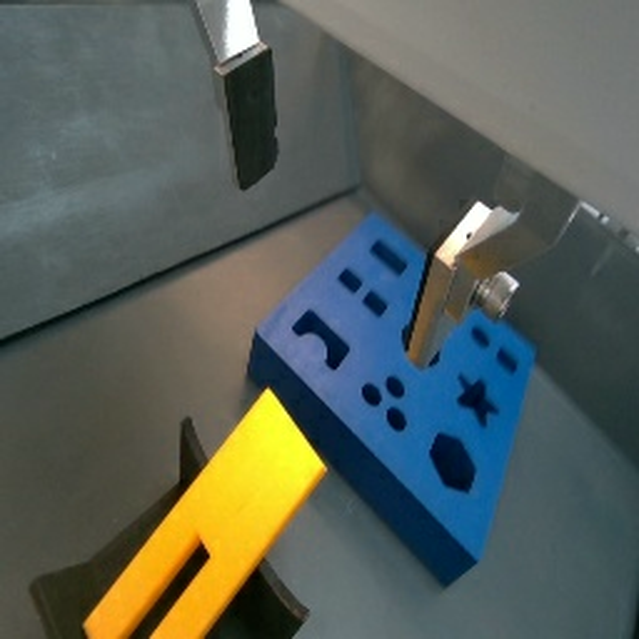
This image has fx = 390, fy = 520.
the surface at (163, 290) further from lens than the surface at (440, 545)
Yes

Which is the more distant of the surface at (193, 270) and the surface at (278, 180)?
surface at (278, 180)

Estimate the distance that separates the surface at (278, 180) and the surface at (193, 270). (Unit: cm)
15.1

checking depth order, the surface at (625, 293) or the surface at (522, 313) nearer the camera?
surface at (625, 293)

please estimate depth for the surface at (555, 390)
(Unit: cm)
49.5

